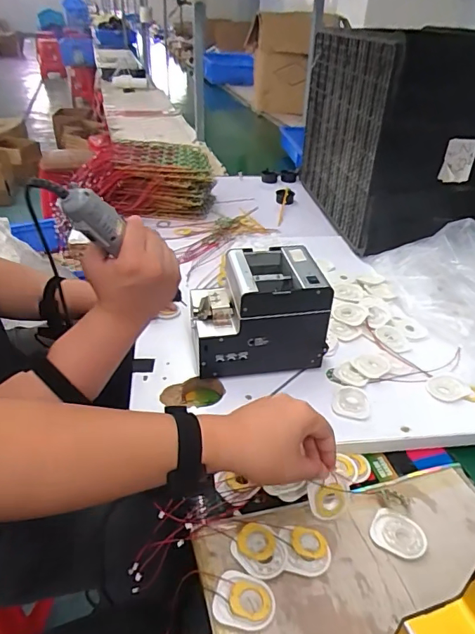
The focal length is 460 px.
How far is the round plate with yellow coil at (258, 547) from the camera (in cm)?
48.2
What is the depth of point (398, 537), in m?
0.510
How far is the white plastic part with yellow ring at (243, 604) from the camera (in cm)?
44.2
